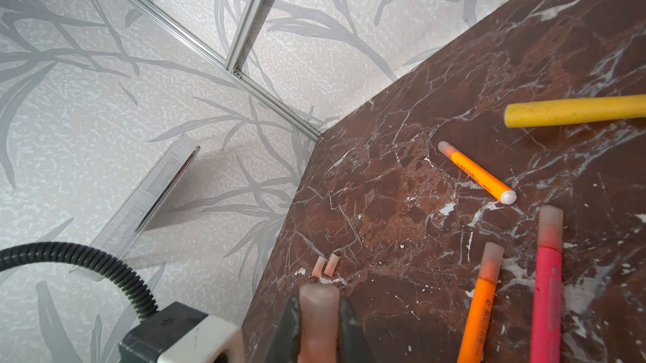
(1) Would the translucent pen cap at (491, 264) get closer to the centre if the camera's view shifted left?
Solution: No
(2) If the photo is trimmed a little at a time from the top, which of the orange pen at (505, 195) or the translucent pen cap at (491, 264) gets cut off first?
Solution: The orange pen
